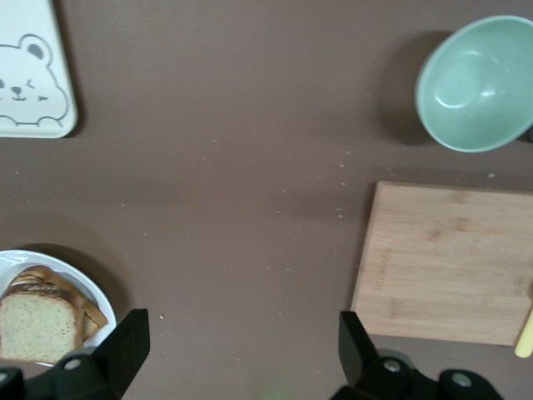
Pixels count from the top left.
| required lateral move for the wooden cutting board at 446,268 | right |
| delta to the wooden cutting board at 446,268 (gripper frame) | right by 25.0 cm, down by 6.0 cm, forward by 25.5 cm |
